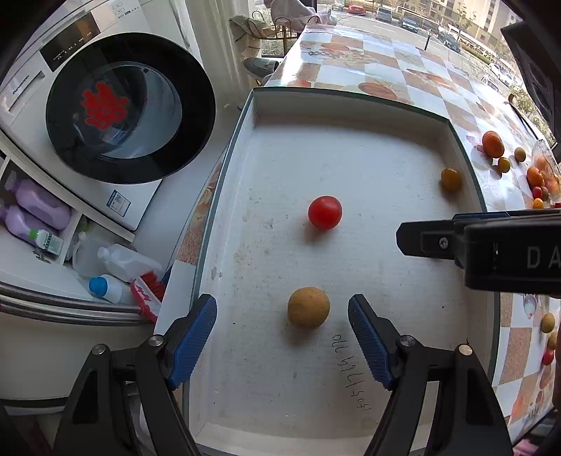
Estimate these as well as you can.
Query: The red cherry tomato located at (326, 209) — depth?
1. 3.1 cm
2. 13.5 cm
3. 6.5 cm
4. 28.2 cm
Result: 2
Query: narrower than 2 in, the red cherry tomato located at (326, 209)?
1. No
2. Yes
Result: 2
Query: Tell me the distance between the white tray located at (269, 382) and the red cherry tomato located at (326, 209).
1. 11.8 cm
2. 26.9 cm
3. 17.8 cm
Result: 1
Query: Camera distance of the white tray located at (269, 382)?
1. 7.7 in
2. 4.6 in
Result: 2
